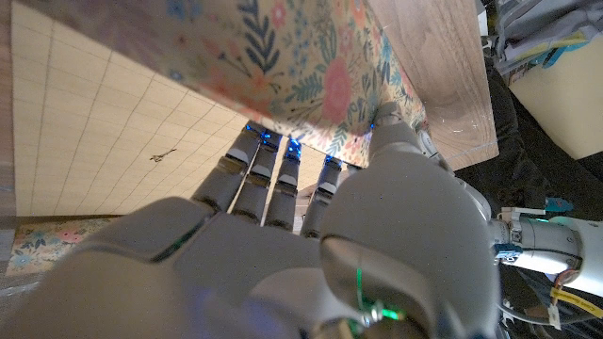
### Which has more distance from the camera: point (100, 81) or point (117, 137)? Use a full sentence.
Between point (100, 81) and point (117, 137), the one that lies farther from the camera is point (117, 137).

### Which has more distance from the camera: point (144, 138) or point (434, 129)? Use a full sentence.
Between point (144, 138) and point (434, 129), the one that lies farther from the camera is point (434, 129).

### Which has more distance from the camera: point (437, 28) or point (204, 57)? Use a full sentence.
Between point (437, 28) and point (204, 57), the one that lies farther from the camera is point (437, 28).

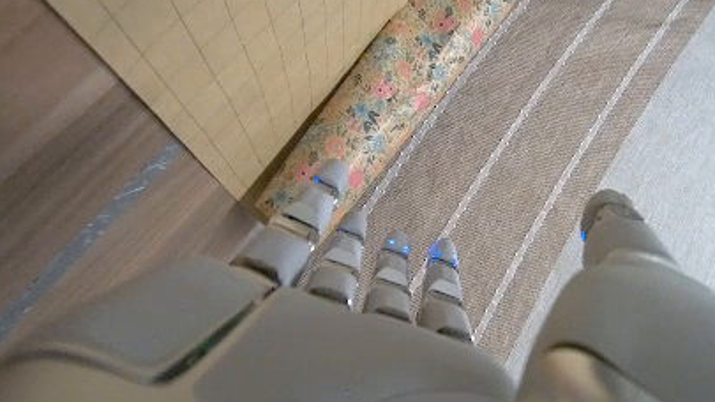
### Which has more distance from the camera: point (327, 150) or point (468, 311)? Use a full sentence.
Between point (327, 150) and point (468, 311), the one that lies farther from the camera is point (468, 311).

### Which has more distance from the camera: point (193, 223) or point (383, 230)? Use a full sentence.
Between point (193, 223) and point (383, 230), the one that lies farther from the camera is point (383, 230).

### Which has more distance from the camera: point (348, 113) or point (142, 113)? Use a full sentence.
Between point (348, 113) and point (142, 113), the one that lies farther from the camera is point (348, 113).

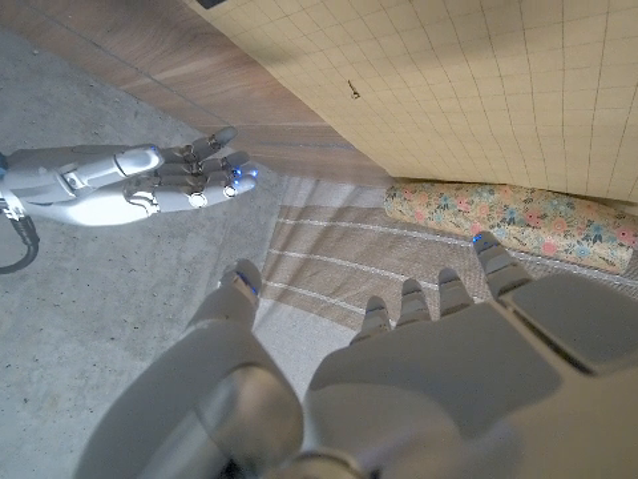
### Which has more distance from the camera: point (73, 441) or point (378, 156)? Use a full sentence.
Between point (73, 441) and point (378, 156), the one that lies farther from the camera is point (73, 441).

### Which has more distance from the camera: point (412, 119) or point (610, 85)? Use a full sentence.
Between point (412, 119) and point (610, 85), the one that lies farther from the camera is point (412, 119).

### Which has more distance from the camera: point (148, 228) or point (305, 174)? Use a full sentence.
Between point (148, 228) and point (305, 174), the one that lies farther from the camera is point (305, 174).

